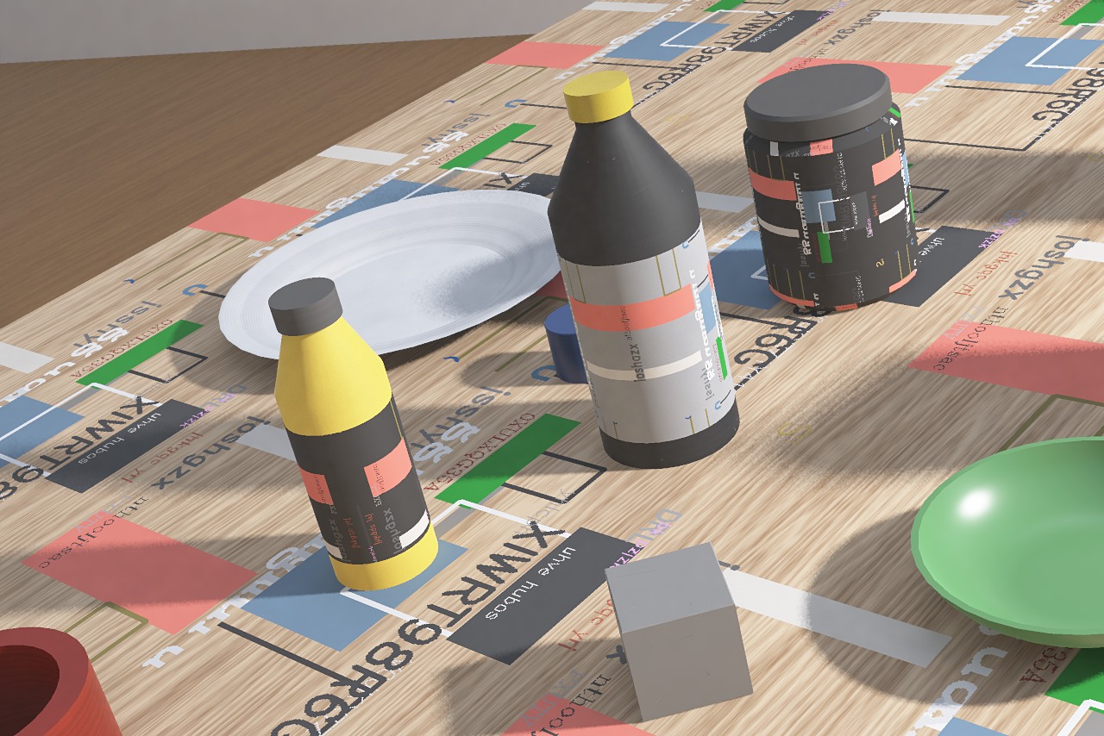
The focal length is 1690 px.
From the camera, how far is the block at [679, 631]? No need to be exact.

Roughly 0.64 metres.

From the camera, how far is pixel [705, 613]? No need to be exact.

Roughly 0.64 metres.

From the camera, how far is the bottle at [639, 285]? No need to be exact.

Roughly 0.77 metres.

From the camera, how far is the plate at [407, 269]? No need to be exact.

Roughly 1.09 metres.

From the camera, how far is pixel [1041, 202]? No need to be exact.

Roughly 0.98 metres.

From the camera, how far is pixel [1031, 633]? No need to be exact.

Roughly 0.61 metres.

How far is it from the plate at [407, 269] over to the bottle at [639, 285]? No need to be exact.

Roughly 0.35 metres.

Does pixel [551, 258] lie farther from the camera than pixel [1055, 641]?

Yes.

